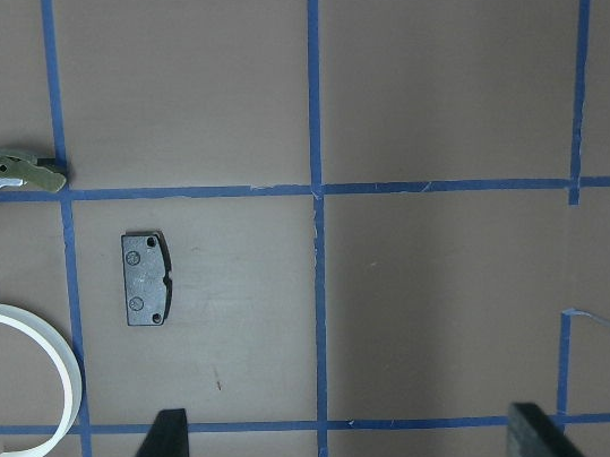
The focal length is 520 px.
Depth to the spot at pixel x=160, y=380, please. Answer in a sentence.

The spot at pixel x=160, y=380 sits about 0.521 m away.

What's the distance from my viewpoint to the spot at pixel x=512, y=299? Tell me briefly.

About 0.509 m from the camera.

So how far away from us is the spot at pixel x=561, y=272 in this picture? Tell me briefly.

0.505 m, roughly.

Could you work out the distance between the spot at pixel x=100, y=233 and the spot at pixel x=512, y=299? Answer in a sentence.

I'd say 0.401 m.

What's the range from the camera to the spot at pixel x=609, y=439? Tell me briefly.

Depth: 0.532 m.

